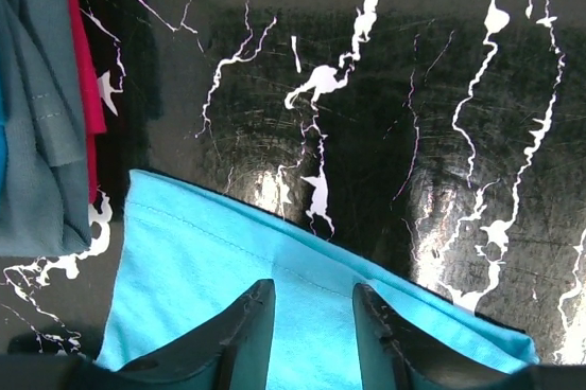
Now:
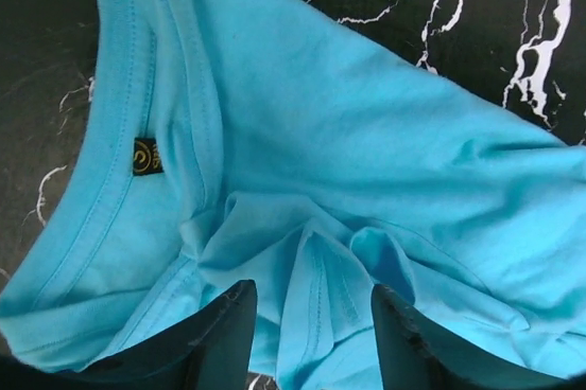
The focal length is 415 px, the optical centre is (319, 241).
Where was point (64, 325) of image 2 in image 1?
out of view
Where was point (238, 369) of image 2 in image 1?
on the gripper
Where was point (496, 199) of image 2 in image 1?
out of view
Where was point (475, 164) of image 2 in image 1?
out of view
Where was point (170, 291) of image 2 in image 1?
out of view
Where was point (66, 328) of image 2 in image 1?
out of view
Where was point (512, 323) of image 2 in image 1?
out of view
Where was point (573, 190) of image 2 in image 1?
out of view
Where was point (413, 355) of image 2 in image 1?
on the gripper
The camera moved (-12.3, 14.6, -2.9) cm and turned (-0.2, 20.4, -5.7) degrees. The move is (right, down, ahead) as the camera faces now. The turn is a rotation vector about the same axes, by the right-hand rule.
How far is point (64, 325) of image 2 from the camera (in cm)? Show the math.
In image 1: out of view, so can't triangulate
Estimated depth ≈ 18.3 cm
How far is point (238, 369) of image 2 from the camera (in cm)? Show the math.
In image 1: it moves with the camera, so can't triangulate
Estimated depth ≈ 11.9 cm
